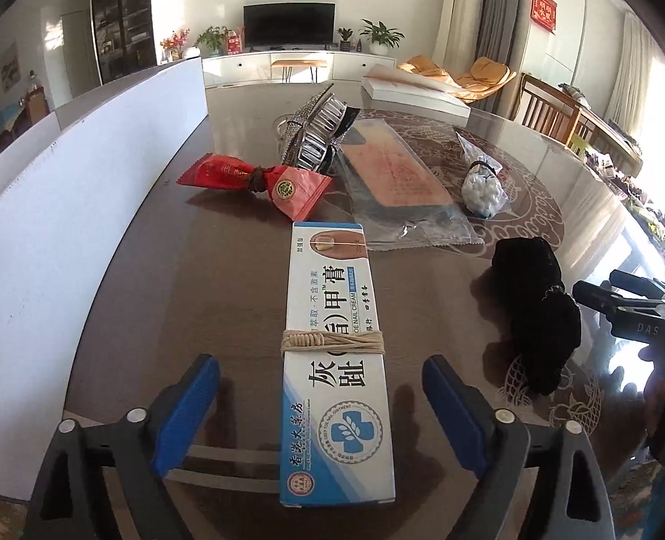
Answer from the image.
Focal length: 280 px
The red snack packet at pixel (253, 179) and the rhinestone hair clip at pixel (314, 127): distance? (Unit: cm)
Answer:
About 7.0 cm apart.
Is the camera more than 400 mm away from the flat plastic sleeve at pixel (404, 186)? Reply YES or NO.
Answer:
NO
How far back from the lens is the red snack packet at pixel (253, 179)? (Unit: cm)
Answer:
Around 19.5 cm.
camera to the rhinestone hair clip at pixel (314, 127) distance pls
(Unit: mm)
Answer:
The rhinestone hair clip at pixel (314, 127) sits about 212 mm away.
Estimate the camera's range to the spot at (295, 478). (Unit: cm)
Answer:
About 7.7 cm.
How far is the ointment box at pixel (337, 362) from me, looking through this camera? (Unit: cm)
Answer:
Looks like 10.7 cm.
